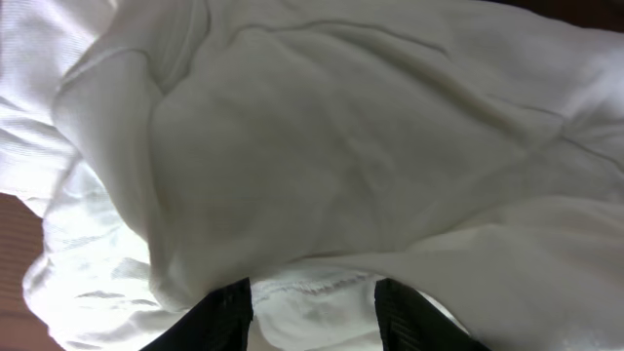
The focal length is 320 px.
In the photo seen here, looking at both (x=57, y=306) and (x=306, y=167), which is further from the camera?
(x=57, y=306)

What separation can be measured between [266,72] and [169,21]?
2.8 centimetres

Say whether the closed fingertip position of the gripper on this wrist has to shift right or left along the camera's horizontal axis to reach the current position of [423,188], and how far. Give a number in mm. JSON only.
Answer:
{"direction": "right", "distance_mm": 39}

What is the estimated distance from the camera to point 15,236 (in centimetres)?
14.9

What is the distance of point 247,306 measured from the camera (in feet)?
0.302

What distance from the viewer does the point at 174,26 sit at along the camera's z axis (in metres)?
0.081

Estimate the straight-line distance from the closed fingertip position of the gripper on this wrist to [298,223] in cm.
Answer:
2.2

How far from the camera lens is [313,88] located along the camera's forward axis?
9.2 centimetres

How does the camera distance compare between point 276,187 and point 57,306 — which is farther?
point 57,306

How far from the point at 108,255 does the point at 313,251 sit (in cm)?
7.5

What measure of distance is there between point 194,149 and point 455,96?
0.264 feet

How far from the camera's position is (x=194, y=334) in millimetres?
58

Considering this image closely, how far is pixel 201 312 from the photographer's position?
0.216ft

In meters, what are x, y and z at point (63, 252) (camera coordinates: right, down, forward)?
(-0.085, 0.026, 0.106)

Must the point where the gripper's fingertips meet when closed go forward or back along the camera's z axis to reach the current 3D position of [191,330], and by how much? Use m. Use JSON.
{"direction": "back", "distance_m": 0.036}

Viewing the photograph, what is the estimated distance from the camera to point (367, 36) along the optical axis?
0.088 meters

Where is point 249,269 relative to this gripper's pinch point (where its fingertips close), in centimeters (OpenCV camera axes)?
(-2.2, -0.1, 1.5)

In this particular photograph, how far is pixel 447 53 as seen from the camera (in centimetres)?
9.2

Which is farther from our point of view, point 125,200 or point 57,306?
point 57,306

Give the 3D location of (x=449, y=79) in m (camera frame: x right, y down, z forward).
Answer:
(0.041, -0.029, 0.095)

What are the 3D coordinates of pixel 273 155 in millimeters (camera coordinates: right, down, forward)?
(-13, -6, 98)

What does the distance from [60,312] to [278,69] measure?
0.137 meters

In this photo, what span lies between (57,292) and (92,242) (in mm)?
36

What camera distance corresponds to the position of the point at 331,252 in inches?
4.36

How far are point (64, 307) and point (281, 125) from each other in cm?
12.2
